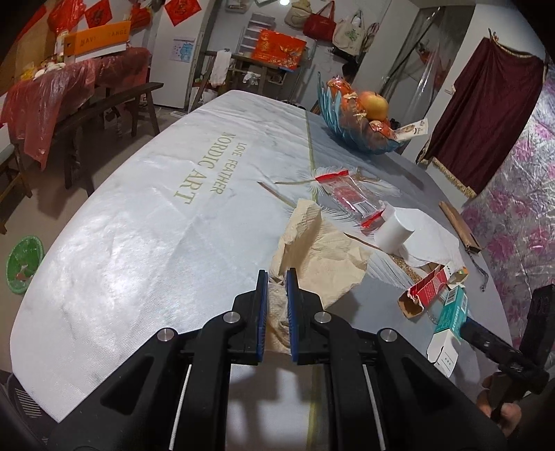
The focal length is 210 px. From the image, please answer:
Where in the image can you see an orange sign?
(99, 38)

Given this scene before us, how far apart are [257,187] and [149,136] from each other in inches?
69.42

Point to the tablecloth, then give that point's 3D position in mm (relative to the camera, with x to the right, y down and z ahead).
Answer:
[146, 222], at (-119, 0, 166)

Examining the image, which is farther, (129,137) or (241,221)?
(129,137)

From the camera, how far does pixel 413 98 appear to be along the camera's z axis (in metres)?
1.177

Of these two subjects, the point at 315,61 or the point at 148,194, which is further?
the point at 315,61

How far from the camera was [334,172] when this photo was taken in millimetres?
349

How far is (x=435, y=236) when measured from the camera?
0.878 feet

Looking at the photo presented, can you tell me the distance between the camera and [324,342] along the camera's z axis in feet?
0.217

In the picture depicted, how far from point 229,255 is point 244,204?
0.220 feet

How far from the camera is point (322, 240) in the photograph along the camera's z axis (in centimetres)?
15.4

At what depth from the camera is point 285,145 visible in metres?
0.360

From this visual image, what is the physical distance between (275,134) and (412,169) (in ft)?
1.625

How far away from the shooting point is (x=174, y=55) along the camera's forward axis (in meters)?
1.482

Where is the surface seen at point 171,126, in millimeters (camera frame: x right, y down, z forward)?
(-175, -157, 294)

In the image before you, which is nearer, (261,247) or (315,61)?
(261,247)

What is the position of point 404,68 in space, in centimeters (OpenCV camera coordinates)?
(138.5, -169.1, 157.9)

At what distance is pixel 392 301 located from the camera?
0.197 m

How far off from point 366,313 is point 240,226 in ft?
0.483
